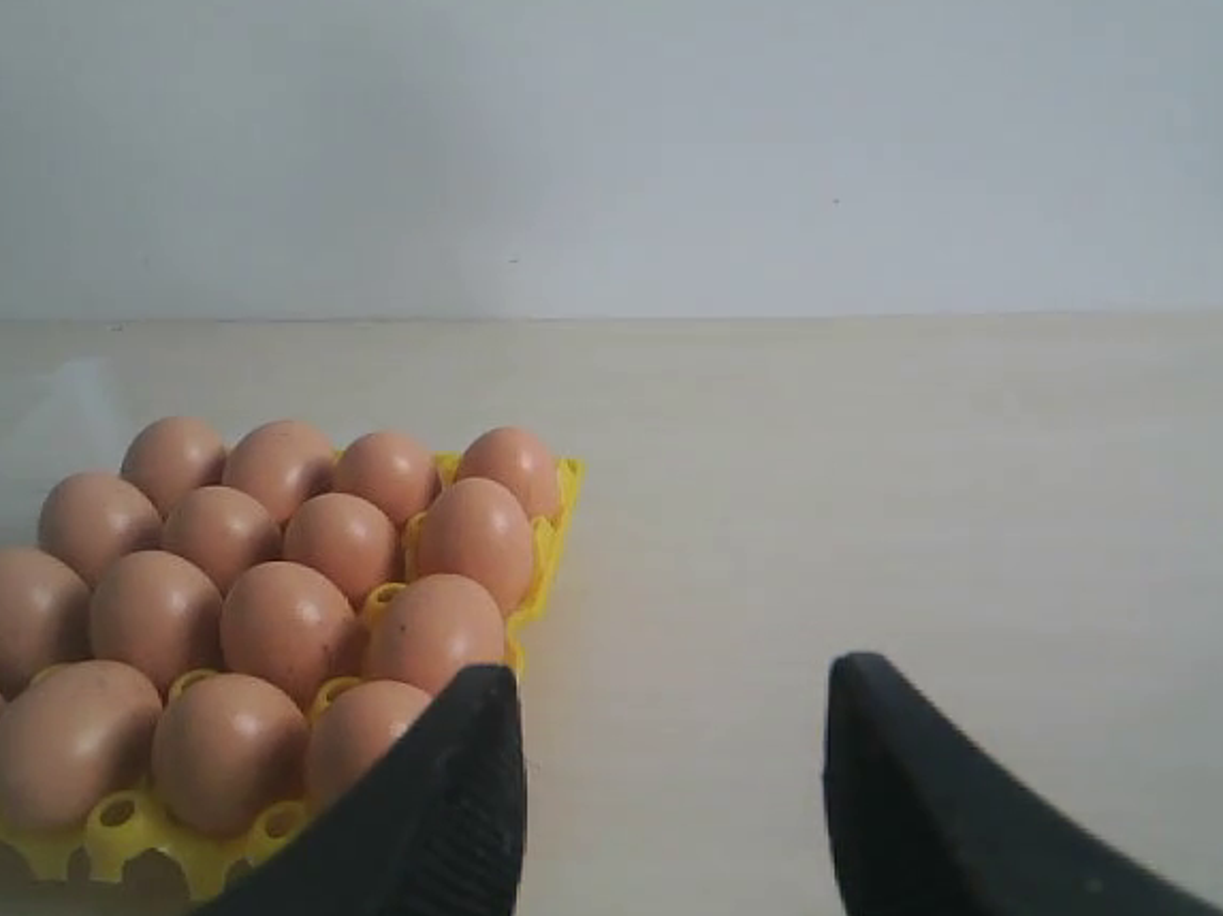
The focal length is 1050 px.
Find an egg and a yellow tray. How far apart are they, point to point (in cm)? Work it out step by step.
Egg: at (227, 756), depth: about 28.9 cm
Yellow tray: at (129, 825), depth: about 29.2 cm
Offset in the image plane: about 3.4 cm
Depth offset = 29.2 - 28.9 = 0.3 cm
Total distance = sqrt(offset in the image plane^2 + depth offset^2) = sqrt(3.4^2 + 0.3^2) = 3.4 cm
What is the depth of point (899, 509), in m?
0.51
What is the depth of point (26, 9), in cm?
62.2
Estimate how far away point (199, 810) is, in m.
0.29
